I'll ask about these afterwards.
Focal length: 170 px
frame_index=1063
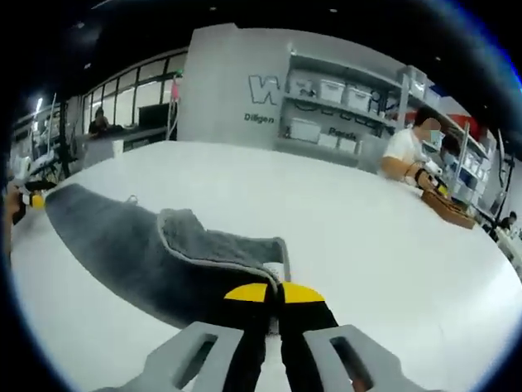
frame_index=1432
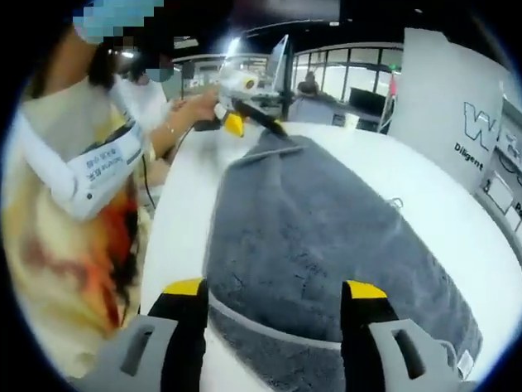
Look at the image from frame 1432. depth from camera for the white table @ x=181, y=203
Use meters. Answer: 0.26 m.
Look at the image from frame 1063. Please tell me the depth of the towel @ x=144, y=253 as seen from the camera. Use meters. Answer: 0.20 m.
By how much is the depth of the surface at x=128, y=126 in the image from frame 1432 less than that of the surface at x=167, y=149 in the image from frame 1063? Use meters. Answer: 0.68 m.
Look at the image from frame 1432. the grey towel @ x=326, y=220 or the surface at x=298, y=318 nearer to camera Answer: The surface at x=298, y=318.
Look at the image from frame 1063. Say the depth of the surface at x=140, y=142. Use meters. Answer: 1.99 m.
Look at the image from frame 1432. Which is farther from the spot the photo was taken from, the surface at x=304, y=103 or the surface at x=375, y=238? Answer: The surface at x=304, y=103.
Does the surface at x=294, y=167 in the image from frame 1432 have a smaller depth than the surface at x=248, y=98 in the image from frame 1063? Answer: Yes.
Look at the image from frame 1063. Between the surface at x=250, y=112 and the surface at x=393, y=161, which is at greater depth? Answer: The surface at x=250, y=112.
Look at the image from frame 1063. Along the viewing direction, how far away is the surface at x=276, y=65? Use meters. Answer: 2.11 m.
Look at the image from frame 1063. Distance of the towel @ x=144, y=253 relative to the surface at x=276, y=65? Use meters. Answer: 2.82 m.
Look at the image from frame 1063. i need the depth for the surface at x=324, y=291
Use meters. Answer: 0.19 m.
